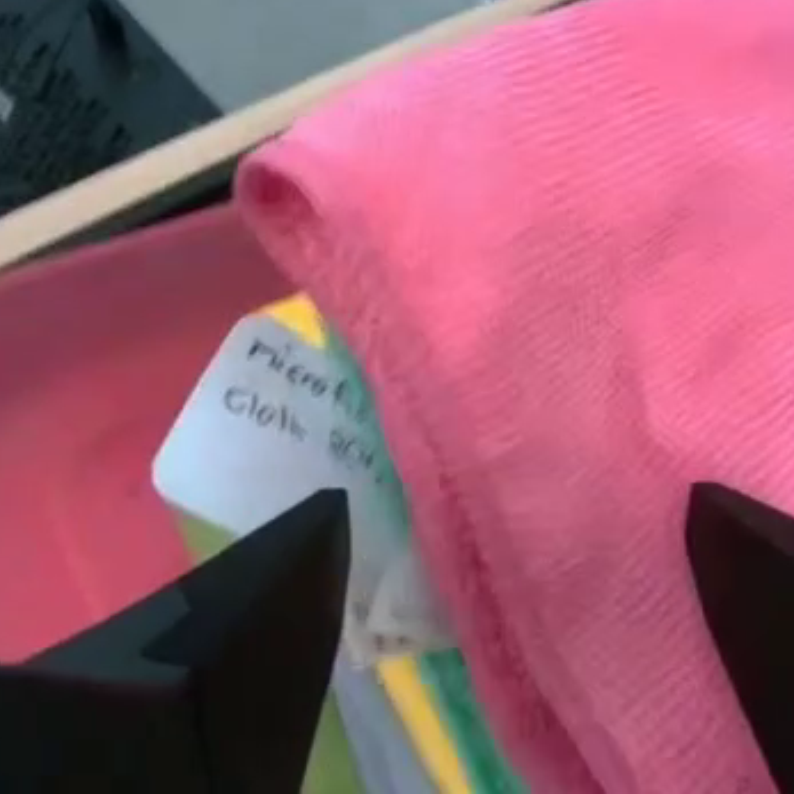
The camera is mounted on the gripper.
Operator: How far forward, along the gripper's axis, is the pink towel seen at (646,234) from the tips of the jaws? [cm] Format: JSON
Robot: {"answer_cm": 2.0}
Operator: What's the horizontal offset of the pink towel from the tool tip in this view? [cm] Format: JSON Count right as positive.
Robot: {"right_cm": 2.1}
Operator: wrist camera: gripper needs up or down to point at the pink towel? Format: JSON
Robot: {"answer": "up"}
